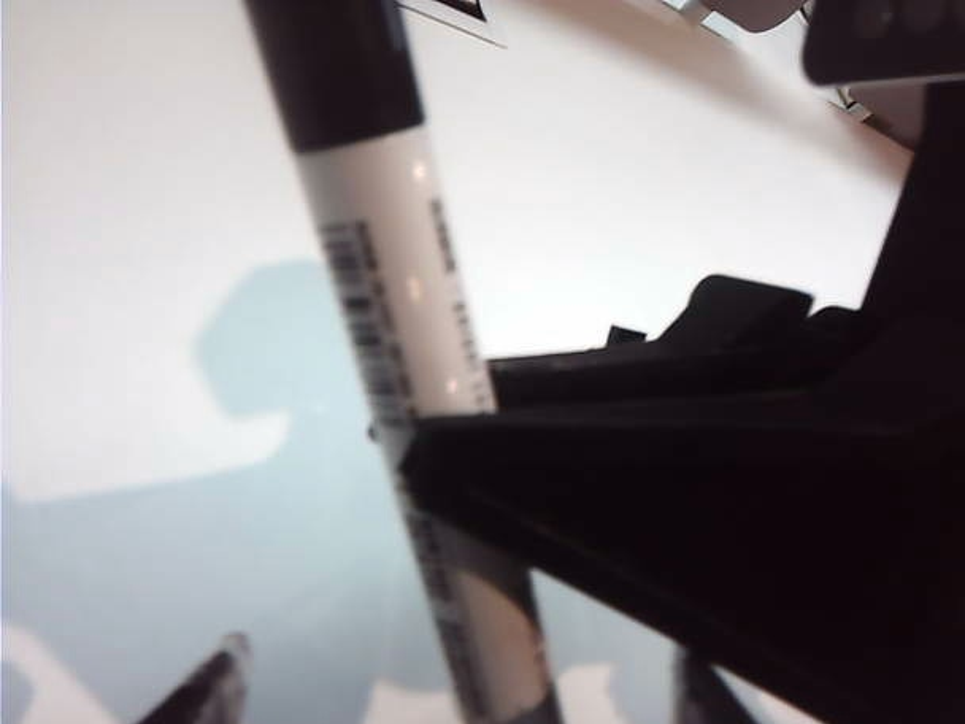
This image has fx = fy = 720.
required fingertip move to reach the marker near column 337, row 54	Left: 0.7 centimeters, up: 7.4 centimeters, forward: 0.4 centimeters
